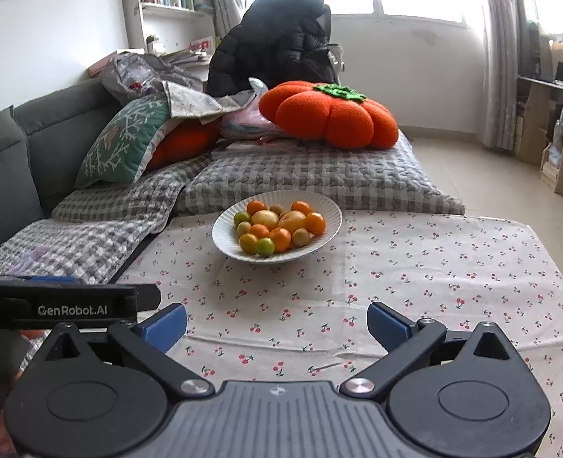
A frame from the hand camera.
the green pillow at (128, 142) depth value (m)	0.603
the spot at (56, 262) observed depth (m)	0.390
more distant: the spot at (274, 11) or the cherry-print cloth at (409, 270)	spot at (274, 11)
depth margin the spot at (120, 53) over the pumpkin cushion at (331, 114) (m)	0.300
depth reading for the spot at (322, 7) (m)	1.121
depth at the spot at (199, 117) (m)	0.701
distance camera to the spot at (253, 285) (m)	0.393
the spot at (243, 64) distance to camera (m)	1.186
